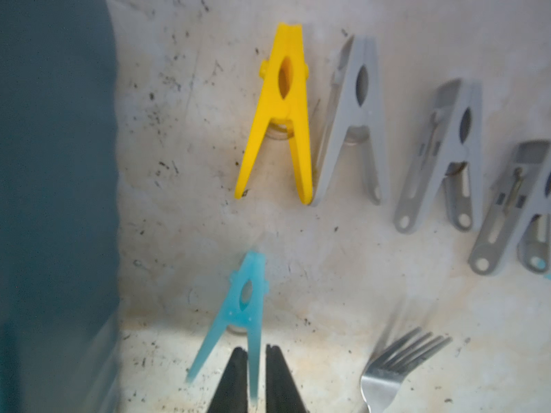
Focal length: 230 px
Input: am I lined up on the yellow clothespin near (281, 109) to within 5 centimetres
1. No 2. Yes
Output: 1.
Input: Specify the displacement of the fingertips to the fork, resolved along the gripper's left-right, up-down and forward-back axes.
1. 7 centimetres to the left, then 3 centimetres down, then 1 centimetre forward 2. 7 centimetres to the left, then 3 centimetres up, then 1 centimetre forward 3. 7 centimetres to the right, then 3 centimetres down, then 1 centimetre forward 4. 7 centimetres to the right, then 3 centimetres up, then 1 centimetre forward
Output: 3.
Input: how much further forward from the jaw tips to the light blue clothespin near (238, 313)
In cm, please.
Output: 1 centimetre
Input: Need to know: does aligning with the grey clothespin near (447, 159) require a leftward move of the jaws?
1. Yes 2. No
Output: 2.
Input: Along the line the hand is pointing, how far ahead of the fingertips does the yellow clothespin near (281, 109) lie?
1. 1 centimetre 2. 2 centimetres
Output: 2.
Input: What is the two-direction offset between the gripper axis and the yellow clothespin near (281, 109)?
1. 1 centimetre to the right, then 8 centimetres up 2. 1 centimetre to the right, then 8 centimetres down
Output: 1.
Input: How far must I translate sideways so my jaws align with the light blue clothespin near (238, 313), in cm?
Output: 1 centimetre to the left
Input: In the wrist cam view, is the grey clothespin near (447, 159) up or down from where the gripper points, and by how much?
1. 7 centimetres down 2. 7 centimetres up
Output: 2.
